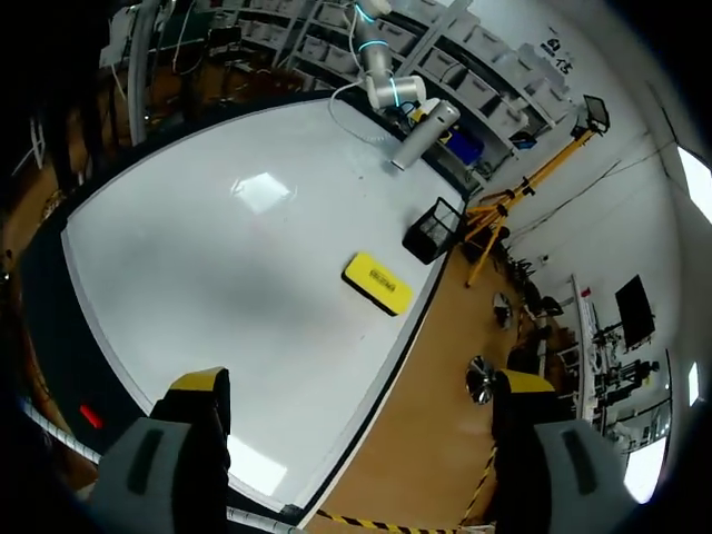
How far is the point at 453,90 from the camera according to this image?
1.272 meters

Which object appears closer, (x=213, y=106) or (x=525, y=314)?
(x=213, y=106)

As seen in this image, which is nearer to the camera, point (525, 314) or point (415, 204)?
point (415, 204)

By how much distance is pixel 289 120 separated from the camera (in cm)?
48.3

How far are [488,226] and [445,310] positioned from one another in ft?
3.202

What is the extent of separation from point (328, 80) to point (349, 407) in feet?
8.078

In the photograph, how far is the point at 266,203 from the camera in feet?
1.152

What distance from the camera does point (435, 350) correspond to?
137.7 cm

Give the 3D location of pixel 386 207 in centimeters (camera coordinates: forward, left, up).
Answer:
(48.2, -5.2, 13.8)

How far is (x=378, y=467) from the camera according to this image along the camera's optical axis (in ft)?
2.918

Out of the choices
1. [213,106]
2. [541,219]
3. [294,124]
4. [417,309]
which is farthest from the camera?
[541,219]

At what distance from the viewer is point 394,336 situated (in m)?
0.351

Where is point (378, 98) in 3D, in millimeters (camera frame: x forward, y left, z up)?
(556, -50, 517)

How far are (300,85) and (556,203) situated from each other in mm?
2840

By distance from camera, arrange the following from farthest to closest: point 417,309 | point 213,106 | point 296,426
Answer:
point 213,106, point 417,309, point 296,426

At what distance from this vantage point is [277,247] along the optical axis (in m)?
0.327

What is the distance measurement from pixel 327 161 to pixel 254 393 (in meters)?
0.454

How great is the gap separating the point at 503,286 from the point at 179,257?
100.79 inches

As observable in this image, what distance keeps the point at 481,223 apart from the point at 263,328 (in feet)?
6.430

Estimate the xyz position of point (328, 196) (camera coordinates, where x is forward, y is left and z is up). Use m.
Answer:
(0.420, 0.062, 0.142)

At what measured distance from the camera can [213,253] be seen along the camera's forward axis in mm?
276

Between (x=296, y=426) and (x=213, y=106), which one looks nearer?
(x=296, y=426)

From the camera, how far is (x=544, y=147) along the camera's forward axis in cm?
141.6
